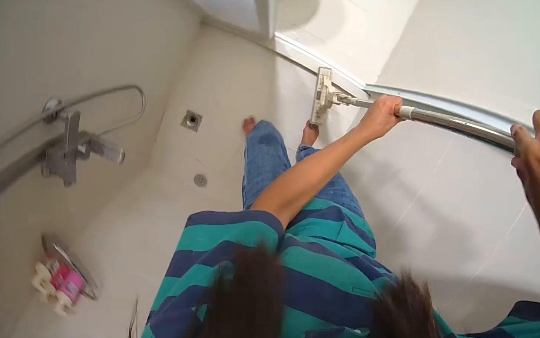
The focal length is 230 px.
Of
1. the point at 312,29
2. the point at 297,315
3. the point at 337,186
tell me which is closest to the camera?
the point at 297,315

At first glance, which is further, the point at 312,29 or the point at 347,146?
the point at 312,29

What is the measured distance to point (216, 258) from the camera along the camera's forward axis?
0.688 feet

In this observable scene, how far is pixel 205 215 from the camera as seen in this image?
29.3 centimetres

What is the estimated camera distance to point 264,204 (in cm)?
31.2

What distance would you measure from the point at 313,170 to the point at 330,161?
0.038 meters

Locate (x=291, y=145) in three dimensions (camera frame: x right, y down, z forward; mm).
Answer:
(113, -126, 1239)

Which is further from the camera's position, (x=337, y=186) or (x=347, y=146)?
(x=337, y=186)

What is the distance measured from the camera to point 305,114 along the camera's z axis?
113.6 cm

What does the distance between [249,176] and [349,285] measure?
42.1 cm

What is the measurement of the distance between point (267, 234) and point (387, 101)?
1.073 ft

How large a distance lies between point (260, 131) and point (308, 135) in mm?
501

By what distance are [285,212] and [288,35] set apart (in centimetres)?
94.9

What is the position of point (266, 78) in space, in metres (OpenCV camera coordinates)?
(-0.019, -0.446, 1.077)

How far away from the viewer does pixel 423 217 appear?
19.43 inches

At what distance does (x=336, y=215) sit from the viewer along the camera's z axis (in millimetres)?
408

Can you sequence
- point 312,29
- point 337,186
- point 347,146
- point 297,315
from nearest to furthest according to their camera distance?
point 297,315 → point 347,146 → point 337,186 → point 312,29

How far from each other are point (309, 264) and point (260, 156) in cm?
41.5

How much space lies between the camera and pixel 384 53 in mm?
962

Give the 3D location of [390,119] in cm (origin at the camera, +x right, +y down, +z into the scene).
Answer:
(22.5, -9.5, 38.4)

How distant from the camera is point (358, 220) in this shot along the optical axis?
43.9 centimetres

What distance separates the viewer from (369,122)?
38.7 centimetres
